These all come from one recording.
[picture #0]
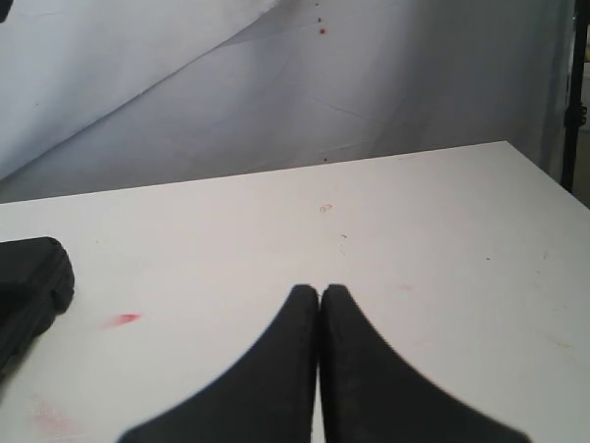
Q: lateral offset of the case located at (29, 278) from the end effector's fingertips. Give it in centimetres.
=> Left 24.2 centimeters.
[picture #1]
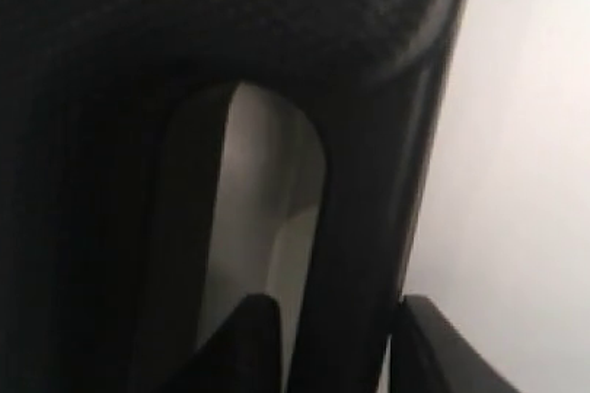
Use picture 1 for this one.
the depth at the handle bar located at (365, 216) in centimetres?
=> 10.3 centimeters.
